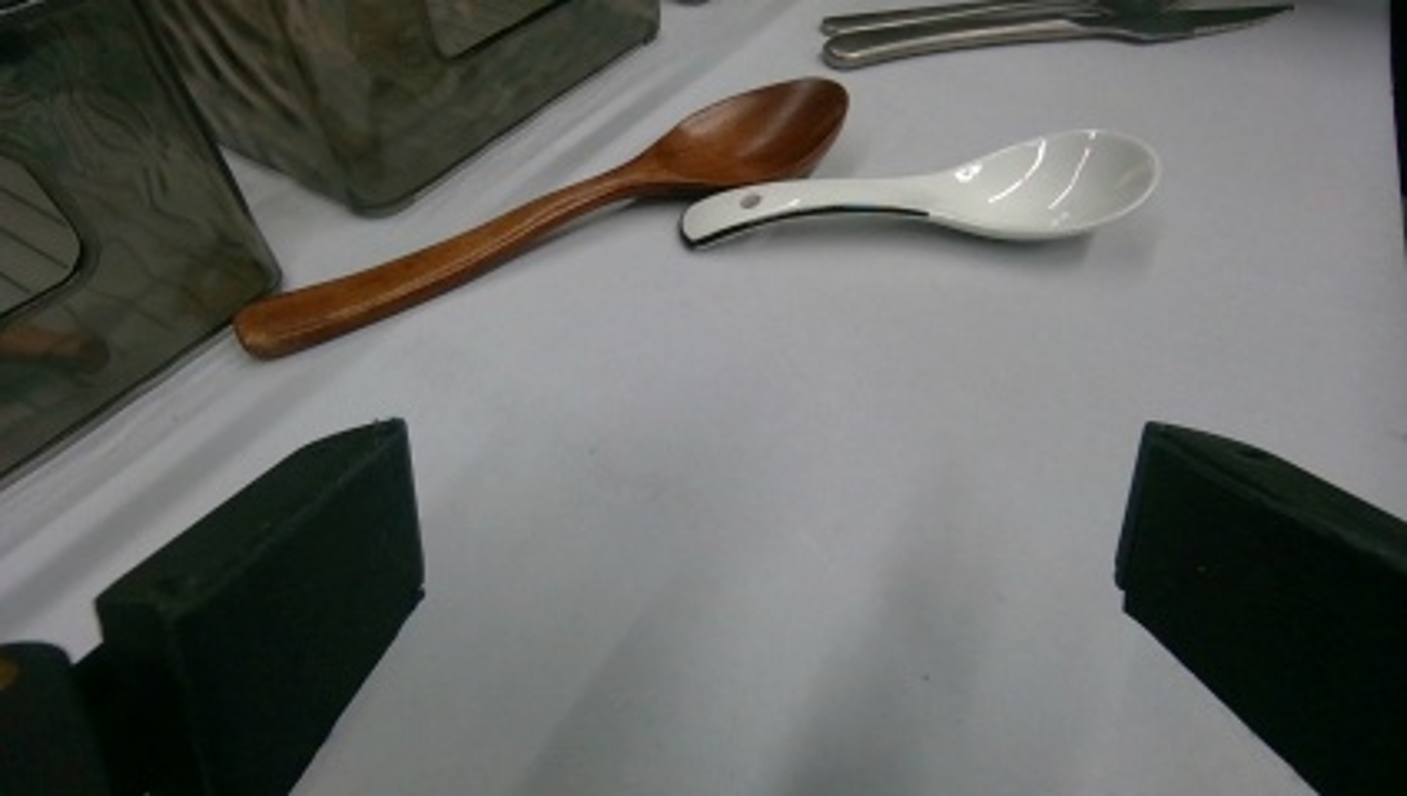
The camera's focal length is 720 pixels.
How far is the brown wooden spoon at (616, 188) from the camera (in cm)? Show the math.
Physical size ≈ 17.6 cm
Endpoints: (236, 322), (847, 107)
Size in pixels = √((847 - 236)² + (322 - 107)²) = 648 px
Distance = focal length · physical size / size in pixels = 720 · 17.6 / 648 = 19.6 cm
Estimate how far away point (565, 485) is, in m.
0.153
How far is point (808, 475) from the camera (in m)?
0.157
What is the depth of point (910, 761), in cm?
12.2
